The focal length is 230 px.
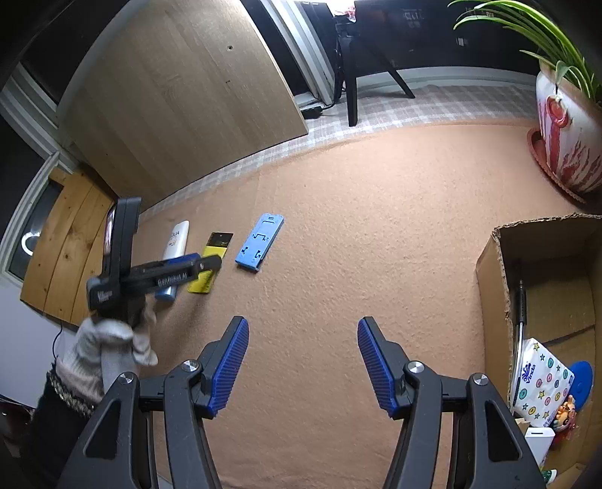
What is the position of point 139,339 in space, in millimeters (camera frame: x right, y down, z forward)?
(-180, 88, 202)

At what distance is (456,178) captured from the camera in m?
0.218

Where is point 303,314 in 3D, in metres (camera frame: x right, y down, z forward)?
(0.002, 0.054, 0.228)

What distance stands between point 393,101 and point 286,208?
293 millimetres

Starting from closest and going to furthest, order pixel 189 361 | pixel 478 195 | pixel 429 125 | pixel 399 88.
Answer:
pixel 189 361, pixel 478 195, pixel 429 125, pixel 399 88

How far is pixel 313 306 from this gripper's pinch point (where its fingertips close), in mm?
99

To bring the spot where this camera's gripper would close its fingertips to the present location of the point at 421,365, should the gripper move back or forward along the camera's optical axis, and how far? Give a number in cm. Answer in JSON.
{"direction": "back", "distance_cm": 5.6}

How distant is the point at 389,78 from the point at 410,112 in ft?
0.476

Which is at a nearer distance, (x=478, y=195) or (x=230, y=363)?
(x=230, y=363)

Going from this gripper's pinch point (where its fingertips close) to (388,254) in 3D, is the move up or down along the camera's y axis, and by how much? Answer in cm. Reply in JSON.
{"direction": "up", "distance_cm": 4.3}

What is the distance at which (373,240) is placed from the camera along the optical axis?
23.2 centimetres

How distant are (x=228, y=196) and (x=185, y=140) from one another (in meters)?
0.174

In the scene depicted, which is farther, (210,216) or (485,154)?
(210,216)

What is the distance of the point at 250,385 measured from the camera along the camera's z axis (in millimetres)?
215

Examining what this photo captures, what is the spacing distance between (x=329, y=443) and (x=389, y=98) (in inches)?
20.55

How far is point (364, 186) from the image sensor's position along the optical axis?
10.48 inches

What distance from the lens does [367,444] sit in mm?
148

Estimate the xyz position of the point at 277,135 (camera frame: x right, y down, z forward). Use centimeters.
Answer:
(-4.3, -22.6, 37.3)

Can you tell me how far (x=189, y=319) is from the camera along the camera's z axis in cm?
29.0

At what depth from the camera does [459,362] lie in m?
0.148

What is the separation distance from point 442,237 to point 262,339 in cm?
21.4

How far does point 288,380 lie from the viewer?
0.667 ft

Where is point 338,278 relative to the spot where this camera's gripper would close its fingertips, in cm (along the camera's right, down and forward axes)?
(3.5, -1.9, 10.1)

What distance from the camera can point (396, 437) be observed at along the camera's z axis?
141 millimetres

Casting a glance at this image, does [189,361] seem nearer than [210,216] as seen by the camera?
Yes

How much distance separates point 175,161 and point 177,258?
0.863ft

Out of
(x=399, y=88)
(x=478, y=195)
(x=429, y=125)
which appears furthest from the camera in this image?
(x=399, y=88)
